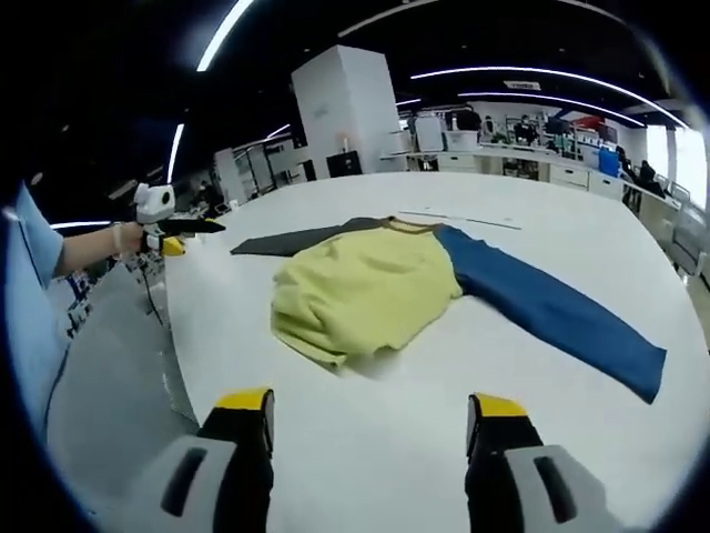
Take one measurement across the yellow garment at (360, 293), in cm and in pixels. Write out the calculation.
True size: about 24.2 cm
Endpoints: (271, 317), (452, 270)
Apparent size = sqrt((452 - 271)^2 + (317 - 270)^2) = 187 px
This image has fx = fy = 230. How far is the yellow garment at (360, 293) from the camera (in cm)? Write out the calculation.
Distance from the camera = focal length * true size / apparent size = 230 * 24.2 / 187 = 29.8 cm
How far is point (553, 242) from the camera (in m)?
0.322
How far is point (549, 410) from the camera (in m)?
0.125
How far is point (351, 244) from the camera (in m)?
0.357
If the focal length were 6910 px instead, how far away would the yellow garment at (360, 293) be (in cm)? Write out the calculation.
Distance from the camera = focal length * true size / apparent size = 6910 * 24.2 / 187 = 894.2 cm
